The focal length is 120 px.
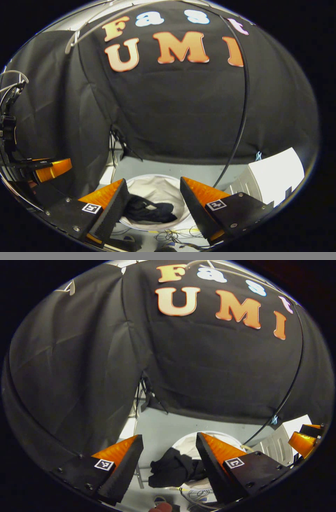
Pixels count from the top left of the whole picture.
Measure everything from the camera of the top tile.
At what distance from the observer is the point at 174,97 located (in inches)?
33.08

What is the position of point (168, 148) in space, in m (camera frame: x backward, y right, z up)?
(-1.052, 0.012, -0.245)

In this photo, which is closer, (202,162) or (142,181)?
(142,181)

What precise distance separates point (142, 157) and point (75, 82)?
1.11 meters

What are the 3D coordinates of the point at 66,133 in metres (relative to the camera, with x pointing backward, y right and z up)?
(-0.676, -0.878, -0.070)

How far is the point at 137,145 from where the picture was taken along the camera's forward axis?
1093 mm

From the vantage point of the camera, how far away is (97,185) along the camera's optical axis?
32.96 inches

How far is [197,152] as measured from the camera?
1030 millimetres

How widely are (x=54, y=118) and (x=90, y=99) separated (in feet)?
1.37

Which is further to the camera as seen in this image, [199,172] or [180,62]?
[199,172]

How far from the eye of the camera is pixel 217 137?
3.048 ft

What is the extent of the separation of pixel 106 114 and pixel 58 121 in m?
0.49

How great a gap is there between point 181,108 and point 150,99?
0.27m

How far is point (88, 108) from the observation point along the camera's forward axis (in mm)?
841

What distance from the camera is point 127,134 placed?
1.05m

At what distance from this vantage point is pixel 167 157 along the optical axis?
43.45 inches
